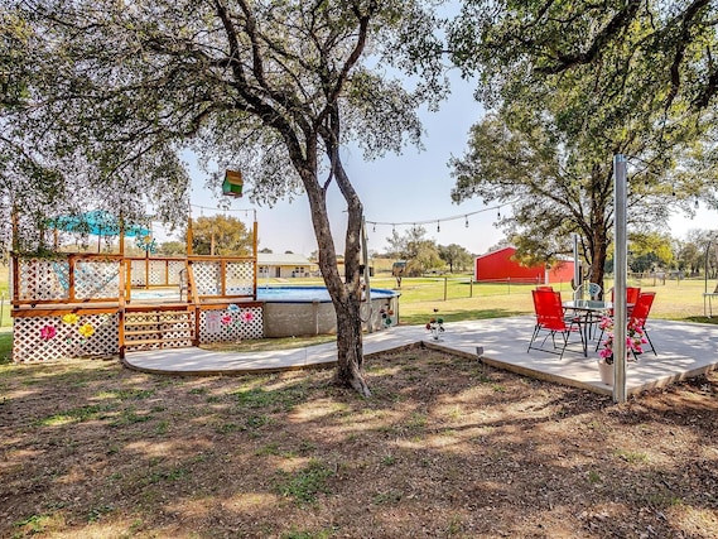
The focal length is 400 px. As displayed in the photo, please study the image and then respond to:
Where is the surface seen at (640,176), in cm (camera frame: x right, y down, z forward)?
(671, -222, 937)

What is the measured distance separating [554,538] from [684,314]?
1165cm

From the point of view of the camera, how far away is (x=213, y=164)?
6.34 metres

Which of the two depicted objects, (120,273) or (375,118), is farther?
(120,273)

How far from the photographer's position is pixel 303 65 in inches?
179

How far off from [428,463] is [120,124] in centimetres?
416

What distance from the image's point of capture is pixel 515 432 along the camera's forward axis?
3.46m

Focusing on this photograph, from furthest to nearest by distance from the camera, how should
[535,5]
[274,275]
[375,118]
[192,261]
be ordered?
[274,275] → [192,261] → [375,118] → [535,5]

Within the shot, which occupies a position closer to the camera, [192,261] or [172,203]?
[172,203]

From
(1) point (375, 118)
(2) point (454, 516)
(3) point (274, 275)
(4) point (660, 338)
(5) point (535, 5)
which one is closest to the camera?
(2) point (454, 516)

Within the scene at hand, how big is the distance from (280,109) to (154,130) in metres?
1.36

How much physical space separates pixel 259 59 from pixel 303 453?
3.79 meters

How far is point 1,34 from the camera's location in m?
3.12

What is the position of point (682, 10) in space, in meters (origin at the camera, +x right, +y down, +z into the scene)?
(4.06, -3.25, 4.92)

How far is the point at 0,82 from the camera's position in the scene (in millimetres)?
3249

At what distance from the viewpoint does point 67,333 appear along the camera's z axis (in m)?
6.82

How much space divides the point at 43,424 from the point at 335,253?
3.22 metres

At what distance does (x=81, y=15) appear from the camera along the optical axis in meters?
3.61

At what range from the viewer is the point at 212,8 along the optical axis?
4.10 metres

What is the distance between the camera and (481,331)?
7.78 metres

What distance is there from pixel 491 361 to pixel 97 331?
651 cm

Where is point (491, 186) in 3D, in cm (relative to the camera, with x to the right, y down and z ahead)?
(374, -235, 1121)

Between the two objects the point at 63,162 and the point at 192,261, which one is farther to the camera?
the point at 192,261
